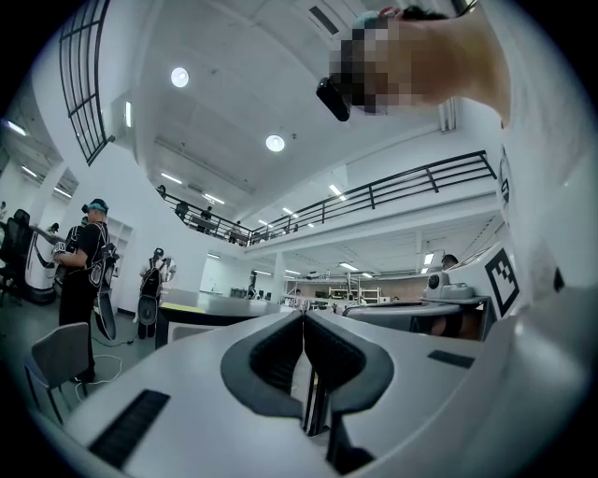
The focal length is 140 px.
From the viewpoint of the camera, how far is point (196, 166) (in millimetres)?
4642

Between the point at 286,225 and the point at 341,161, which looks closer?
the point at 341,161

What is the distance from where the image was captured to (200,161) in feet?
14.967

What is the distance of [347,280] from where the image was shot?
2.622 meters

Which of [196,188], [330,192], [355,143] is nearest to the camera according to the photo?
[355,143]

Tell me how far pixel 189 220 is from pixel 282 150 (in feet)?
13.173

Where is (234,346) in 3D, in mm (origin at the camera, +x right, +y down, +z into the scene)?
(-31, 50, 53)

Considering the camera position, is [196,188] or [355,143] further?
[196,188]

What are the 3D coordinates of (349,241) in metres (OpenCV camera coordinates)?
(1.011, 0.021, 2.829)

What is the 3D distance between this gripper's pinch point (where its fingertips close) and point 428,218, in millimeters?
2646

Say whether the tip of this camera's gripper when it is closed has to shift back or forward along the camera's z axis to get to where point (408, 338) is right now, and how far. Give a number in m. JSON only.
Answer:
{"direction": "back", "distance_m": 0.060}

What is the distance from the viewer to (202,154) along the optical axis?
4.268 meters

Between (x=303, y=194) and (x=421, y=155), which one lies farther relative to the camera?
(x=303, y=194)

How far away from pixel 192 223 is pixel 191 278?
8.205 feet

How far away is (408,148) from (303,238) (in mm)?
3466

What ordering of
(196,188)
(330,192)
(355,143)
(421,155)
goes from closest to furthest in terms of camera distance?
(421,155), (355,143), (330,192), (196,188)

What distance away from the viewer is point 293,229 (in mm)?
4277

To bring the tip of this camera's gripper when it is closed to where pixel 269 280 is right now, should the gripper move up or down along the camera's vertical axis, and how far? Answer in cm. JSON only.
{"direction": "down", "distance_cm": 162.6}

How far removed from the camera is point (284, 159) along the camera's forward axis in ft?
14.158

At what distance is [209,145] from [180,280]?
449.3 centimetres

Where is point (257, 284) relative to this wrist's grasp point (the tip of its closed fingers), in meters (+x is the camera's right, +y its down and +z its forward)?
(-1.785, 1.747, 5.385)

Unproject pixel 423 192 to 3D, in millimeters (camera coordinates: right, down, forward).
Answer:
(2309, -899, 2093)

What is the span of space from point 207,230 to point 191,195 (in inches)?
83.61

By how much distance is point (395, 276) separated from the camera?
5.221m

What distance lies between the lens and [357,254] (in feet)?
13.031

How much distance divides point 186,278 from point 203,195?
4323 millimetres

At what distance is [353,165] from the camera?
3.561 metres
